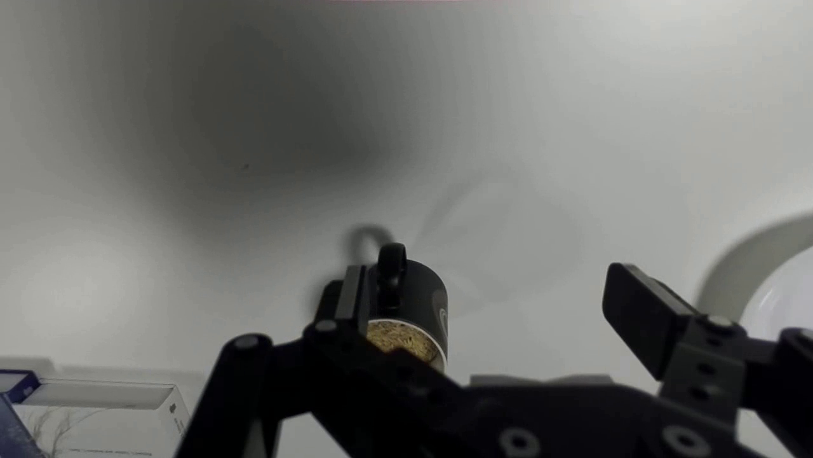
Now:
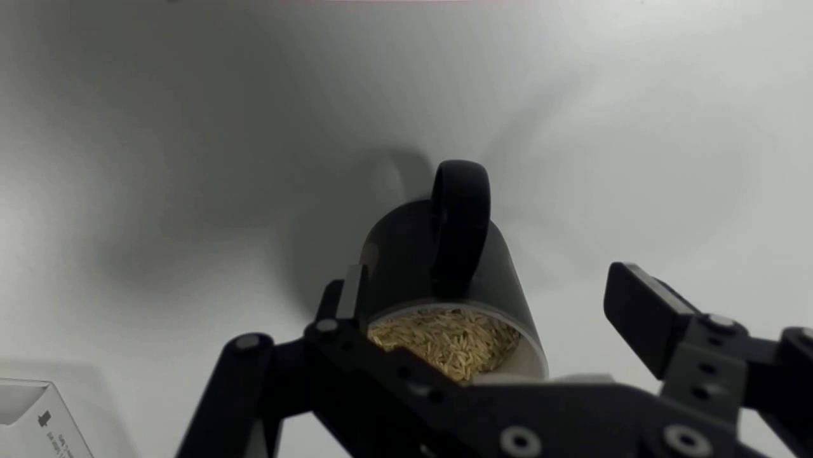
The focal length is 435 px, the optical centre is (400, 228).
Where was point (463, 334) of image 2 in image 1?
[409, 339]
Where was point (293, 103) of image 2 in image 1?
[306, 208]
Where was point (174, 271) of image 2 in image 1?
[247, 307]
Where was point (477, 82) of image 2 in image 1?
[405, 189]
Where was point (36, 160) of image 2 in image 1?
[171, 249]
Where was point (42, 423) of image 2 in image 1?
[171, 411]
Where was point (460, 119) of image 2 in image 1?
[400, 209]
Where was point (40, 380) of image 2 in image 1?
[168, 383]
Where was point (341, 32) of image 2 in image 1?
[328, 171]
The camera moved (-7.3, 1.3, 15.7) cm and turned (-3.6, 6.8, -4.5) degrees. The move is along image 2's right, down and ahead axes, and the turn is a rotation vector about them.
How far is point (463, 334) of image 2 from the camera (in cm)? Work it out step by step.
Match in image 1: (409, 339)
Lens distortion: small
Without the rotation = (409, 339) rotated by (3.6, -6.8, 4.5) degrees = (350, 309)
Disparity in x = 350 − 463 = -113 px
Pixels from centre = 350 − 400 = -50 px
Depth = (focal length × move right − pixels from centre × move ahead) / disparity = (435 × (-7.3) − (-50) × 15.7) / (-113) = (-3175.5 − (-785)) / (-113) = -2390.5 / (-113) = 21.2 cm
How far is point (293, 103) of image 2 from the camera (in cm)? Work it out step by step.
Match in image 1: (306, 208)
Lens distortion: small
Without the rotation = (306, 208) rotated by (3.6, -6.8, 4.5) degrees = (253, 170)
Disparity in y = 170 − 103 = 67 px
Pixels from centre = 170 − 228 = -58 px
Depth = (focal length × move down − pixels from centre × move ahead) / disparity = (435 × 1.3 − (-58) × 15.7) / 67 = (565.5 − (-910.6)) / 67 = 1476.1 / 67 = 22.0 cm
